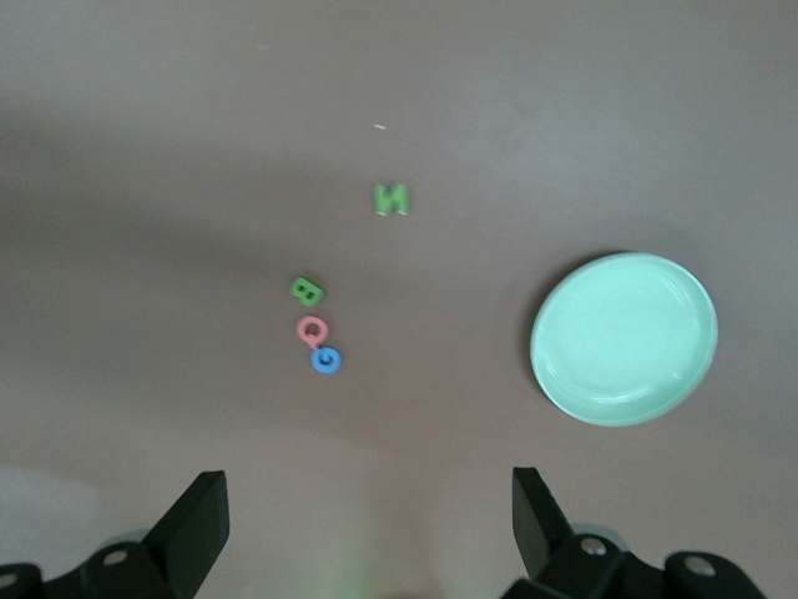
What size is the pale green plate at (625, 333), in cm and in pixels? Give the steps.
Physical size ≈ 19.7 cm
Edges: (558, 405), (689, 273)
Size in pixels = sqrt((689 - 558)^2 + (405 - 273)^2) = 186 px
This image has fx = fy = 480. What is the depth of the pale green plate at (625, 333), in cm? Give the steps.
Depth = focal length * physical size / size in pixels = 480 * 19.7 / 186 = 50.8 cm
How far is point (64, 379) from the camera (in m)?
0.569
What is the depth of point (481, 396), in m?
0.567
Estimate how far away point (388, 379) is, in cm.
56.3
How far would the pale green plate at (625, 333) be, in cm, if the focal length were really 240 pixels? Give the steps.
Depth = focal length * physical size / size in pixels = 240 * 19.7 / 186 = 25.4 cm
